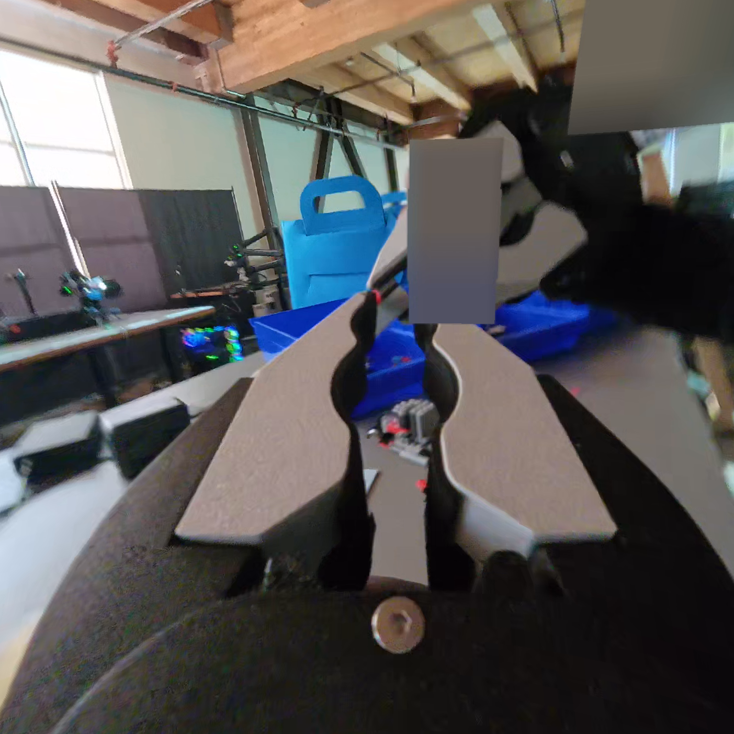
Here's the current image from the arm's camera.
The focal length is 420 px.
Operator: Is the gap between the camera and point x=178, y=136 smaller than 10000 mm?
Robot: Yes.
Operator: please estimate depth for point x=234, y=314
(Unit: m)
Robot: ~3.835 m.
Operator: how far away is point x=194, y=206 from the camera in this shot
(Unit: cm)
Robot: ~453.1 cm.
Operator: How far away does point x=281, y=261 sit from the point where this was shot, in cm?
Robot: ~400.9 cm.
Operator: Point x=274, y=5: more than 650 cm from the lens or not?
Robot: No.
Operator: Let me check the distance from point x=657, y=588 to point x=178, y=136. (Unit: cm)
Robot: ~547.0 cm.
